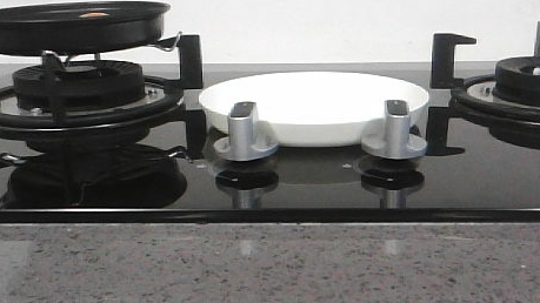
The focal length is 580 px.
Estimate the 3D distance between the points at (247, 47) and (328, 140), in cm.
43.8
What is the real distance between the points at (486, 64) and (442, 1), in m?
0.102
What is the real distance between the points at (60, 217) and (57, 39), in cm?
18.5
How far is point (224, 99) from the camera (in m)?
0.503
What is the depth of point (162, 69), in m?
0.797
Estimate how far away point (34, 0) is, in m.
0.767
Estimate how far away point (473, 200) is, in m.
0.852
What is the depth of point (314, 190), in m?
0.861
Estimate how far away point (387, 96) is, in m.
0.517
